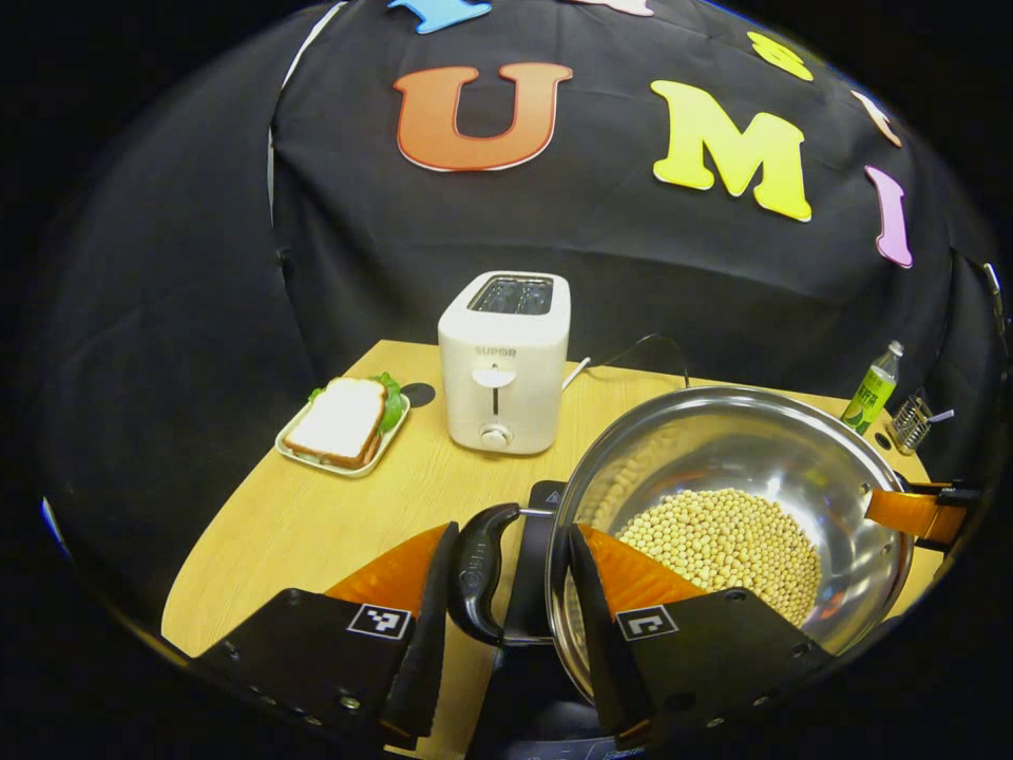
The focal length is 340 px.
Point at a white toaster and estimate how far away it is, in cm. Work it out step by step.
Pixel: (507, 318)
Edges: (441, 356), (564, 366)
Apparent size = sqrt((564 - 441)^2 + (366 - 356)^2) = 123 px
Physical size: about 10.1 cm
Distance from the camera = focal length * physical size / apparent size = 340 * 10.1 / 123 = 27.9 cm
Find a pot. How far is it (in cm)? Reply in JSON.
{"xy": [708, 439], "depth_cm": 21.3}
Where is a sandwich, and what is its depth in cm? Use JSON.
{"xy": [338, 434], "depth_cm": 29.7}
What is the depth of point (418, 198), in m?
0.447
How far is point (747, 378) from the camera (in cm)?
58.8
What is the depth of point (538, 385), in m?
0.279
